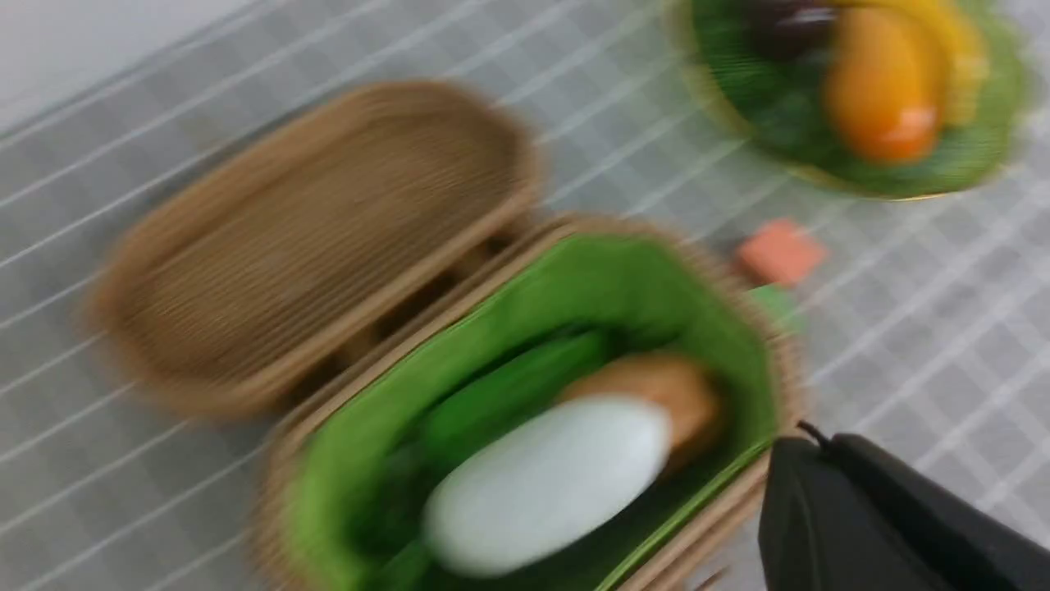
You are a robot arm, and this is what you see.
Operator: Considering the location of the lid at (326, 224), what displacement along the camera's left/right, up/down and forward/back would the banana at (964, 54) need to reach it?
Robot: left: 0.42 metres / down: 0.12 metres / back: 0.06 metres
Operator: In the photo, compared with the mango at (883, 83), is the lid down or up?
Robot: down
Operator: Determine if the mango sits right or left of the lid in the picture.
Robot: right
